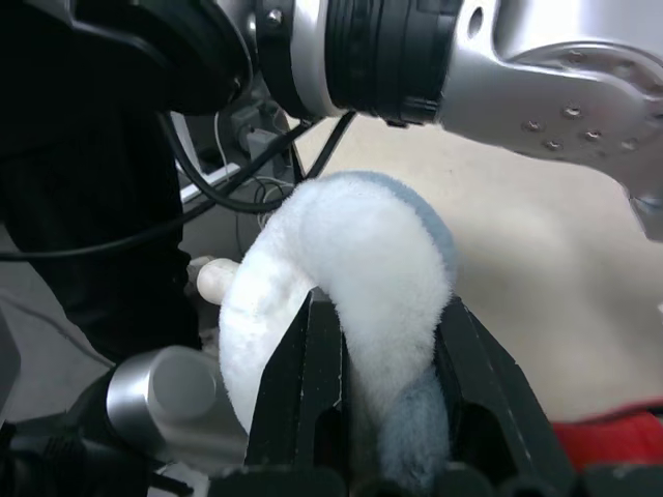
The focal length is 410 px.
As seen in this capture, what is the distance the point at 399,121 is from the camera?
15.2 cm

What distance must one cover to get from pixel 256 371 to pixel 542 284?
214 millimetres

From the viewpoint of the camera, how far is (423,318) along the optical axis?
0.229 ft

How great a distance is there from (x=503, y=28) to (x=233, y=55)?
85mm

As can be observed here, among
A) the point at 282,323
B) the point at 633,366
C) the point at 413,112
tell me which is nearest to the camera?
the point at 282,323

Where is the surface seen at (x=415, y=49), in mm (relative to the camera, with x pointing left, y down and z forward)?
(-28, -61, 125)

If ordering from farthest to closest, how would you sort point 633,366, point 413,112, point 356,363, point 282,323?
point 633,366 → point 413,112 → point 282,323 → point 356,363

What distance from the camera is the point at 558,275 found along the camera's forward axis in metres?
0.255

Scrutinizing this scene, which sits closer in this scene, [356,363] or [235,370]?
[356,363]

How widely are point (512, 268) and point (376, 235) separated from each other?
219mm

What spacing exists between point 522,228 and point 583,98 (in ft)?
0.597

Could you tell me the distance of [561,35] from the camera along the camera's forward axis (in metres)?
0.110

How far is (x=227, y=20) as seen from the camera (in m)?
0.131

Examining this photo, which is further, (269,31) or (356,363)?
(269,31)

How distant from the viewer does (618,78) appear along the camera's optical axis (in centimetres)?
11.0

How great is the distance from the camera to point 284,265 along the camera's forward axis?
4.08 inches

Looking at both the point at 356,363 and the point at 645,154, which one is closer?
the point at 356,363

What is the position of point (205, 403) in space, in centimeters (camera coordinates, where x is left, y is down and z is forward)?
(9.7, 12.4, 32.6)

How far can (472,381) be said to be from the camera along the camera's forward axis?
0.061 meters

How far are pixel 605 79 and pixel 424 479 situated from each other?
0.374ft

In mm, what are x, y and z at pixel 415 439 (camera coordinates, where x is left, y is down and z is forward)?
(-14, 30, 63)

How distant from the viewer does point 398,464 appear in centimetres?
6.3
